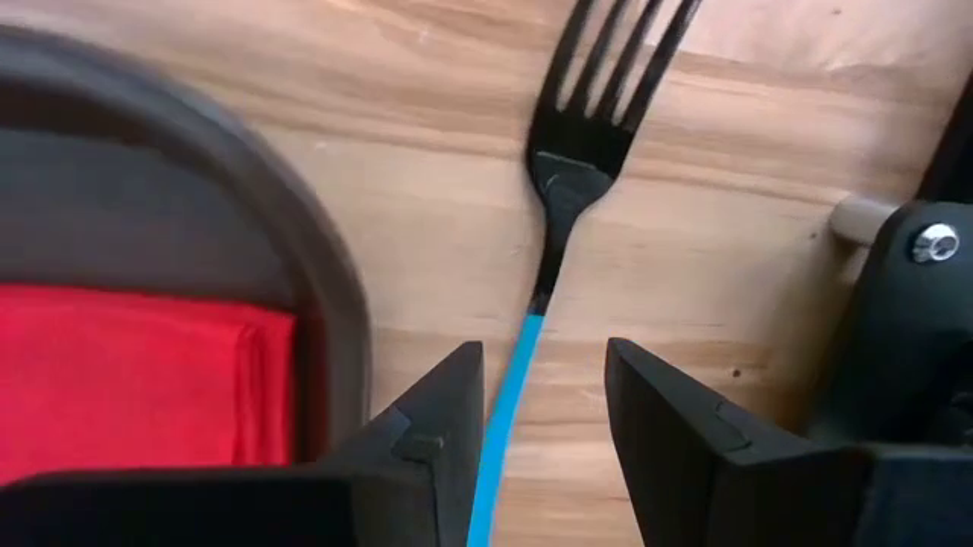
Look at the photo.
What vertical correction in the tool frame aligns the tool tip with the fork? Round it. Up by 2 in
how far to the red napkin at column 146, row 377 from gripper tips in each direction
Round it. Left by 4 in / down by 1 in / forward by 0 in
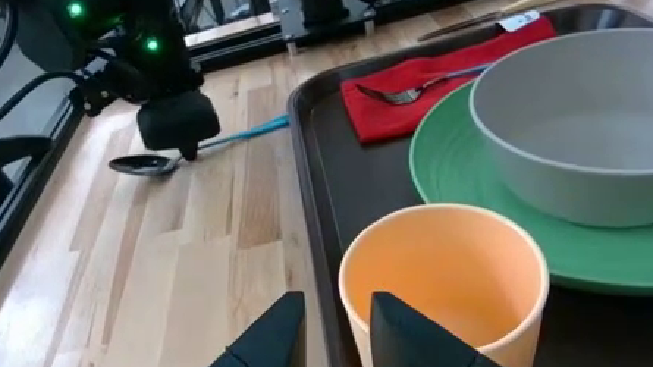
how far to the fork from gripper tips in each direction
Round it. Right by 3 in / up by 1 in / forward by 16 in
